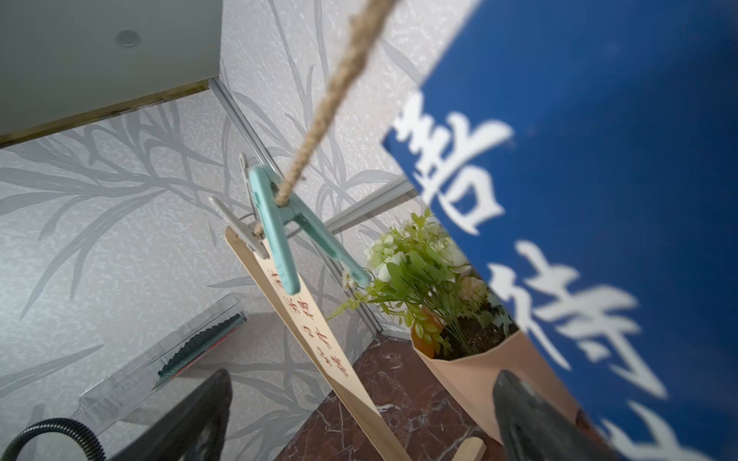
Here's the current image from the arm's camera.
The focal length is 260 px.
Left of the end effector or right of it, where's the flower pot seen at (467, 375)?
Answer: Going by the photo, right.
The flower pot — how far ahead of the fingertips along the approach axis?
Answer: Approx. 157 millimeters.
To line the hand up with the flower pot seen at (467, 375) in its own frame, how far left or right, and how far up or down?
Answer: Shift 134 millimeters right and 211 millimeters down.
